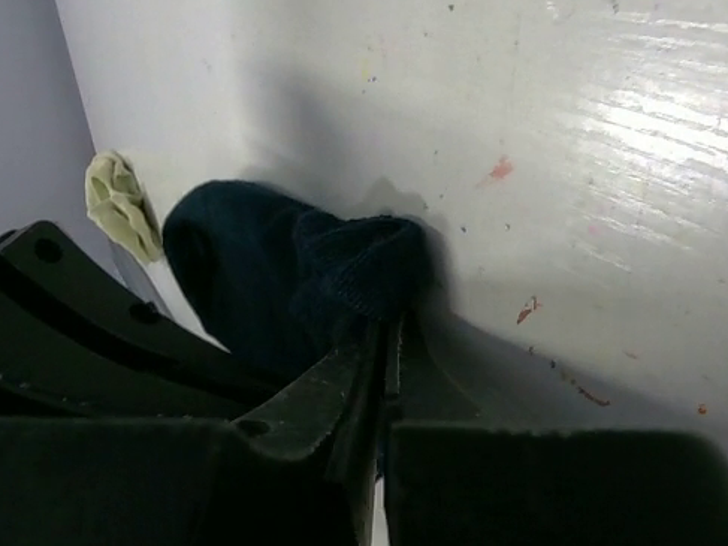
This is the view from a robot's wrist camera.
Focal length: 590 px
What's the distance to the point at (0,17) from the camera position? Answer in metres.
0.580 m or so.
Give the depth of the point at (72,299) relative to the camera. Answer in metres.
That's 0.174 m.
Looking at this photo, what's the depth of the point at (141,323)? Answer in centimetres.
About 18.2 cm from the camera.
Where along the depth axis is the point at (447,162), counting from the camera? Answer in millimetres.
I'd estimate 117 mm.
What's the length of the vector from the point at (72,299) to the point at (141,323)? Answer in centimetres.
It's about 2.0 cm.
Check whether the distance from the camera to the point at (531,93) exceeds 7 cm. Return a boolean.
true
